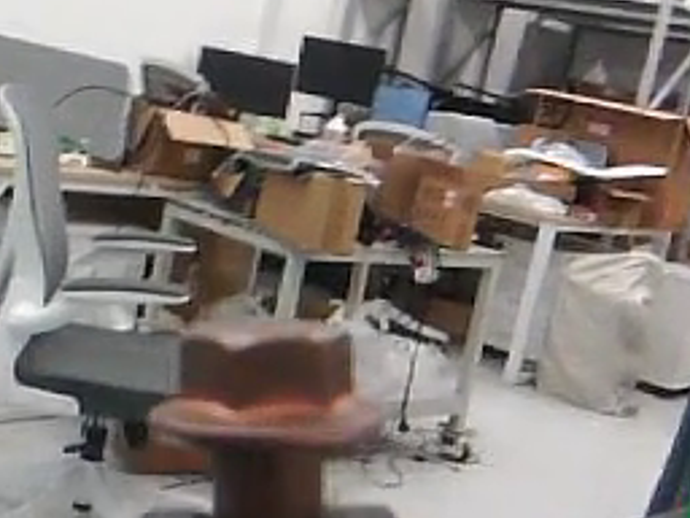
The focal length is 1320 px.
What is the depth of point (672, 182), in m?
5.38
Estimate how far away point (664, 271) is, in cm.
516.2
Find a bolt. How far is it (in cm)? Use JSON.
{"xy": [265, 397], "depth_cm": 10.8}
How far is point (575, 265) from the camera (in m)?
5.17
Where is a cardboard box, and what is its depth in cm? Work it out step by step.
Pixel: (314, 214)
Endpoints: (257, 202), (360, 219)
Size in the image = sqrt((360 - 257)^2 + (219 - 202)^2) = 104 px
True size: about 28.0 cm
Distance from the camera = focal length * true size / size in the image = 1320 * 28.0 / 104 = 355.4 cm
